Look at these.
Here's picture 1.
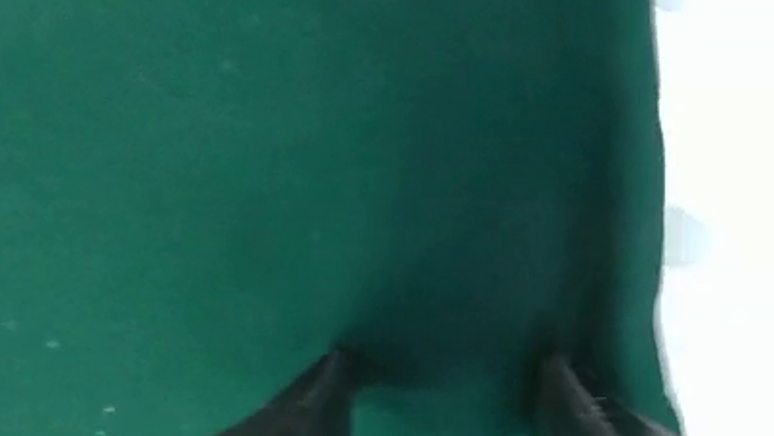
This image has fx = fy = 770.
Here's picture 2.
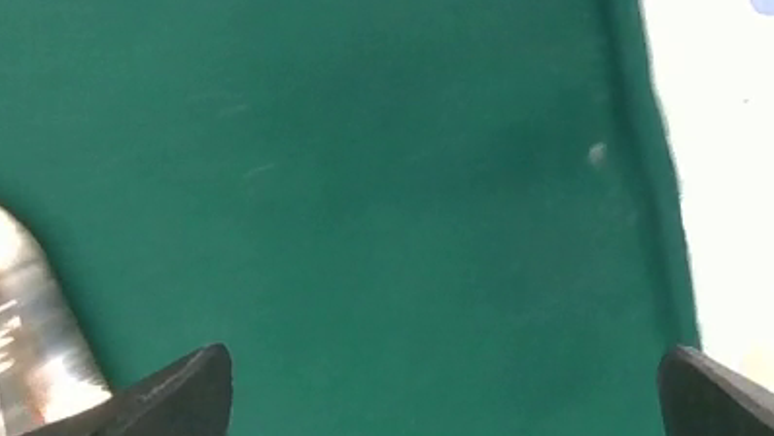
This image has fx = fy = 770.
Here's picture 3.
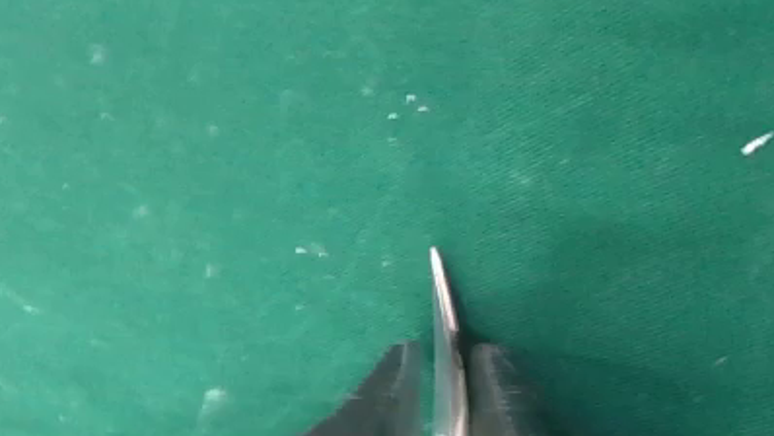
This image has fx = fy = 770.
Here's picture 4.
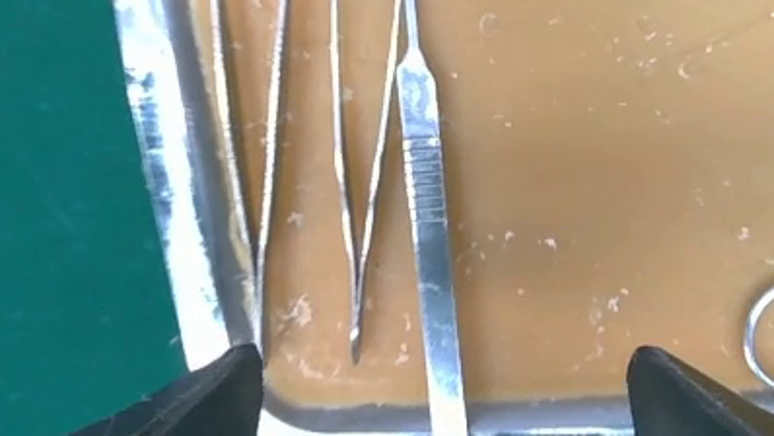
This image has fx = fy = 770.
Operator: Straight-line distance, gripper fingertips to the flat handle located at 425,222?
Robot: Approximately 5.8 centimeters.
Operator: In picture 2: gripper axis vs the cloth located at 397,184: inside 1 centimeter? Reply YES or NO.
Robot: NO.
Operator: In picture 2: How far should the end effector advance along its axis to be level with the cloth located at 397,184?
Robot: Approximately 8.0 centimeters.
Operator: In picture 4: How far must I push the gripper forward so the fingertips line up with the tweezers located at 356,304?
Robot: Approximately 4.7 centimeters.
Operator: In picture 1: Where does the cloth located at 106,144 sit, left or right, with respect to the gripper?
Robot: Left.
